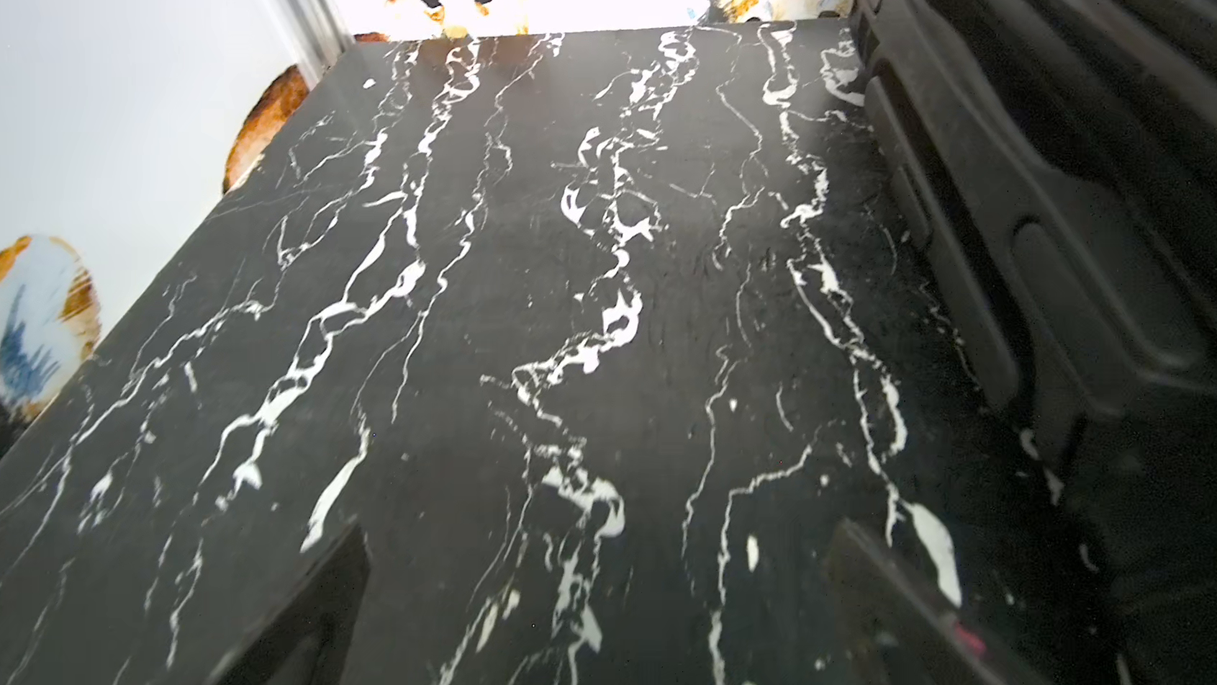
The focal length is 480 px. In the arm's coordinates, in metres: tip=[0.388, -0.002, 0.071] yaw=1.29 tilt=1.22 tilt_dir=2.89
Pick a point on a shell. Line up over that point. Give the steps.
Shell: at (1090, 193)
Spot straight below the gripper: (618, 620)
Offset right in the picture ≈ 0.114 m
Offset up in the picture ≈ 0.060 m
Picture right, in the arm's axes = (cos(yaw), sin(yaw)) = (cos(1.29), sin(1.29)) = (0.277, 0.961)
Picture up, in the arm's axes = (-sin(yaw), cos(yaw)) = (-0.961, 0.277)
Move = offset right × picture right + offset up × picture up = 0.114 × (0.277, 0.961) + 0.060 × (-0.961, 0.277) = (-0.026, 0.126) m
New position = tip + move = (0.388, -0.002) + (-0.026, 0.126) = (0.362, 0.124) m
Distance to move = √((-0.026)² + 0.126²) = 0.129 m
Lined up before moving (within 0.02 m)? 0.129 ≥ 0.02, so no
